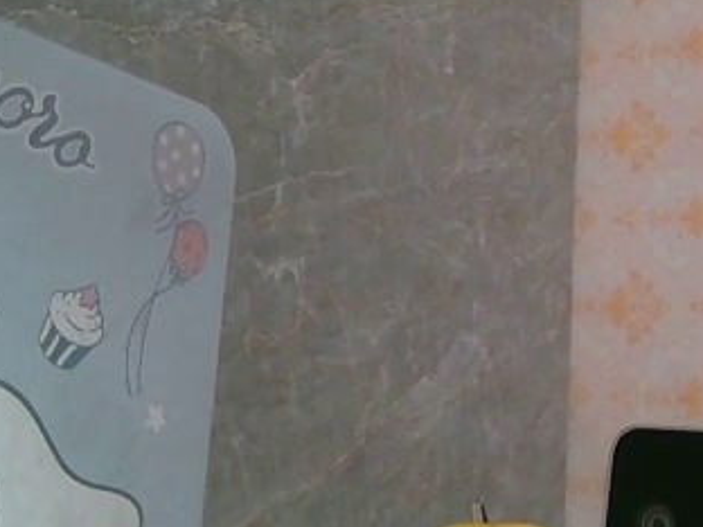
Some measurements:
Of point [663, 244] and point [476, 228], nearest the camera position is point [476, 228].
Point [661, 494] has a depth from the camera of 185 mm.
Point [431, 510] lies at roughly 461 mm from the camera.
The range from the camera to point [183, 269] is 202 mm.
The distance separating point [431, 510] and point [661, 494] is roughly 288 mm.
